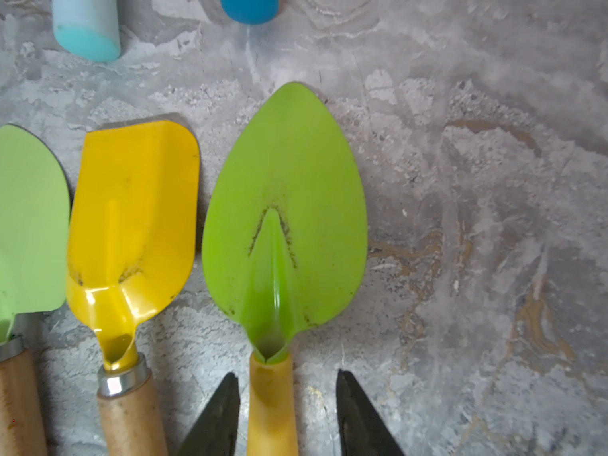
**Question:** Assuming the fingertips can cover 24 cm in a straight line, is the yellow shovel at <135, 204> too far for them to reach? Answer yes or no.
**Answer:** No.

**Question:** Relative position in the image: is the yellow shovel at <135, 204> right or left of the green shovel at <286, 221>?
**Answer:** Left.

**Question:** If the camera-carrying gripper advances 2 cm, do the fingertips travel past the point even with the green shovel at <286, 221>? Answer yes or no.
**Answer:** No.

